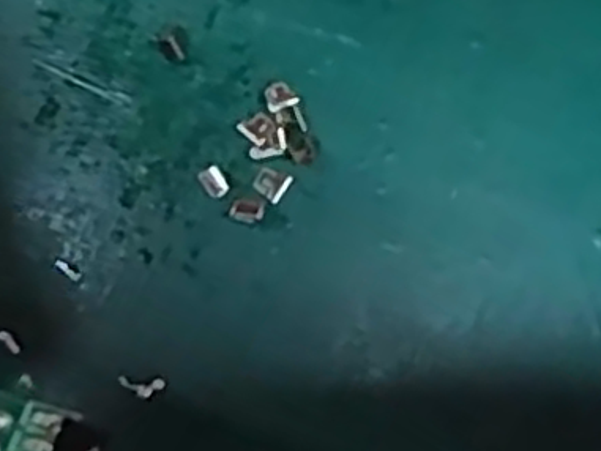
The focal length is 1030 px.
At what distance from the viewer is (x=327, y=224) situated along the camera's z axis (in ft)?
0.583

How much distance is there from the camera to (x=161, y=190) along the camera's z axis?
0.178 metres

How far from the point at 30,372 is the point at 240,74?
0.204 feet

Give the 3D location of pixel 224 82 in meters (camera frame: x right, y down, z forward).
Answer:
(-0.013, -0.025, 0.180)

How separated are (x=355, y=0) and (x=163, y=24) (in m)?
0.034

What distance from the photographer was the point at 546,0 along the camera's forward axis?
0.601ft

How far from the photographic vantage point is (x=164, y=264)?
0.176 metres

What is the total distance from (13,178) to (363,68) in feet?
0.210

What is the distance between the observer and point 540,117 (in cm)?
18.0

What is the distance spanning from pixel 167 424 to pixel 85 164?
0.047m

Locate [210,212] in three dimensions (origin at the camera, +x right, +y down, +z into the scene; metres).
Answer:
(-0.015, -0.002, 0.177)

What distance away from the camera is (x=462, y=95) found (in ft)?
0.593

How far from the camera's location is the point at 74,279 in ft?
0.577

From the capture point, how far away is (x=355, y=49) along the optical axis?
0.591ft

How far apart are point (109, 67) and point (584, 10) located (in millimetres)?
85

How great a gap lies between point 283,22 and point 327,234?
3.8 centimetres

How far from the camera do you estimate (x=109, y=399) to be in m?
0.172

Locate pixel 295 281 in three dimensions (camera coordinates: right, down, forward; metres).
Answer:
(-0.001, 0.010, 0.177)
